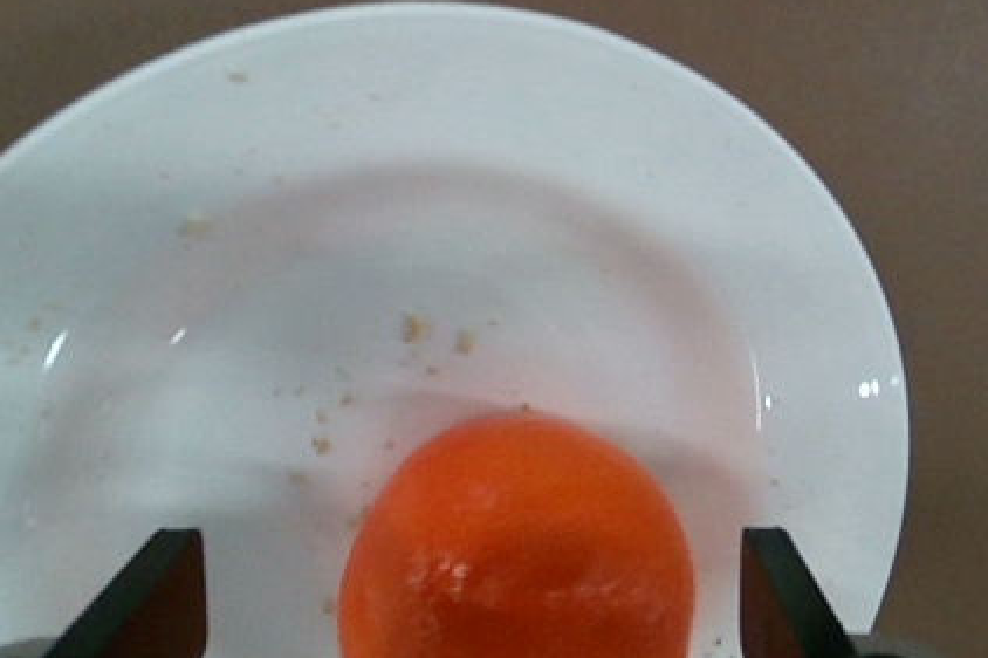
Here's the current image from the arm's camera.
the crumb-flecked plate @ x=244, y=268 relative offset (hand frame)	5 cm to the left / 5 cm up / 2 cm forward
measured depth of the orange @ x=518, y=581	16 cm
